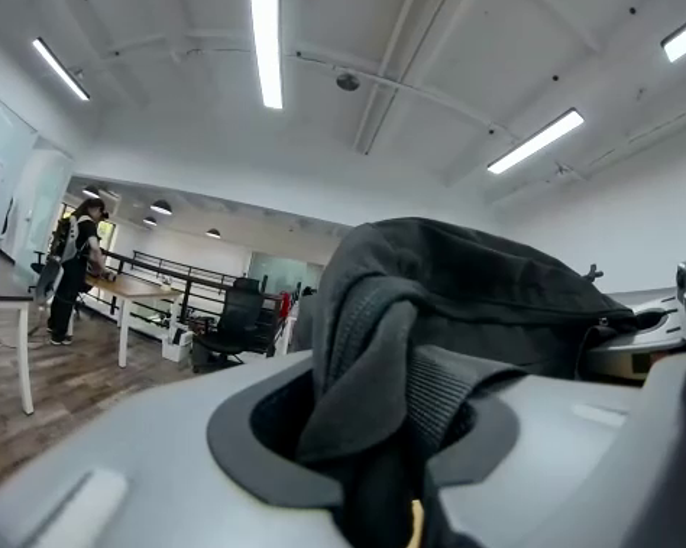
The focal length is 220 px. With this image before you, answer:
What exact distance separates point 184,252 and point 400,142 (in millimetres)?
5679

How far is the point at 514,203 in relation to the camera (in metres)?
3.255

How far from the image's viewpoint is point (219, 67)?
1988mm

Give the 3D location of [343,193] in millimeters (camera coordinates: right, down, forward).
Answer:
(0, -1215, 3131)

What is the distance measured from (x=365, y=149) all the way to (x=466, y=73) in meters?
1.849

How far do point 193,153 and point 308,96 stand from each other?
6.562ft

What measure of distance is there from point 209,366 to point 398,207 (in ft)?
11.182

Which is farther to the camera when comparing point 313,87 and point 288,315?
point 288,315

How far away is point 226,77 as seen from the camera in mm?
2165

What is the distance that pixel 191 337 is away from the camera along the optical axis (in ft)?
8.204

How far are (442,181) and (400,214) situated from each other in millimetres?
1157

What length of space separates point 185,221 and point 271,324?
429.6cm

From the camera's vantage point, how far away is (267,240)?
5.393m

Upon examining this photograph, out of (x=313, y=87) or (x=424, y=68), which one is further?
(x=313, y=87)

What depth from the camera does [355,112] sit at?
8.428 ft

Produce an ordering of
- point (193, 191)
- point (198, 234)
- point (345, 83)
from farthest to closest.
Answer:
1. point (198, 234)
2. point (193, 191)
3. point (345, 83)

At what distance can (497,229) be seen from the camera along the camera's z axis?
3571mm

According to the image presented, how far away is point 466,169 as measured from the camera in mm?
2942

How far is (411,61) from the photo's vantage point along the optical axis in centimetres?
149.8

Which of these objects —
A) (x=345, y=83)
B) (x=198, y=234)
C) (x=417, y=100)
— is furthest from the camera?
(x=198, y=234)

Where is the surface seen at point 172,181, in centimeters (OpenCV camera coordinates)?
(-260.1, -130.7, 269.1)

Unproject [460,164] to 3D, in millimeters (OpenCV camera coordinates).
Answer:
(1950, -1794, 3024)

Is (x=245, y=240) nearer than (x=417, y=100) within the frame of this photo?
No
